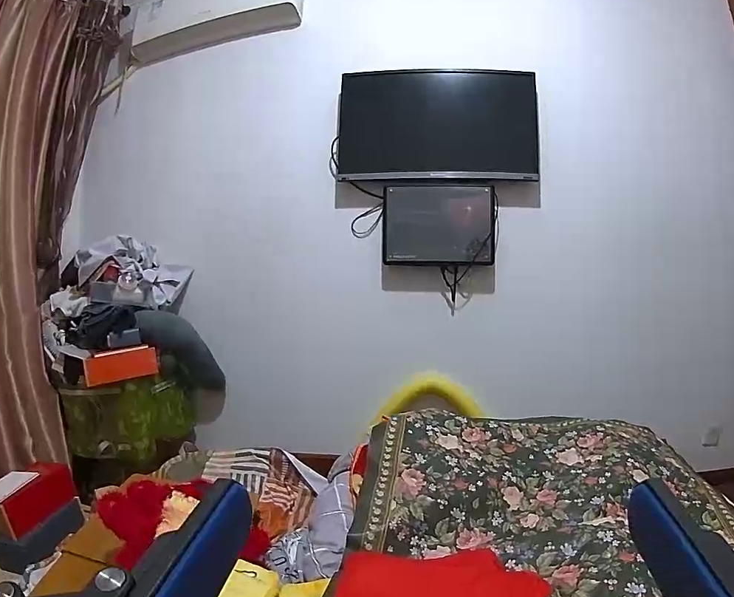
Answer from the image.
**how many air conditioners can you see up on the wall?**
just one

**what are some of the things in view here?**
wall screens, curtain, air conditioner, floral cover, clothes pile, boxes

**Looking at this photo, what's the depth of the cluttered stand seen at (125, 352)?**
Looks like 1.39 meters.

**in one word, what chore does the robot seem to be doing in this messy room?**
tidying

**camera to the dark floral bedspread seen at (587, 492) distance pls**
That's 0.69 meters.

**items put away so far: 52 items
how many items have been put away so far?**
52 items

